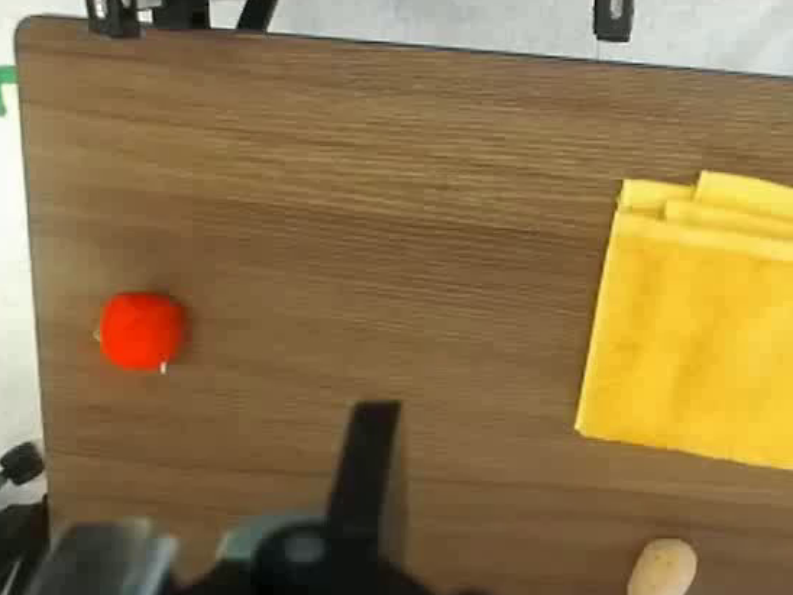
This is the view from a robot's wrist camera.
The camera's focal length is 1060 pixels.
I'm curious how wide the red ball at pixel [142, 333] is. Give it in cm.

6 cm

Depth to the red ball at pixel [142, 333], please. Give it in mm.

686 mm

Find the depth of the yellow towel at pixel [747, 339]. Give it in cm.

68 cm

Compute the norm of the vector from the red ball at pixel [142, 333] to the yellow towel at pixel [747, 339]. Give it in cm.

39 cm

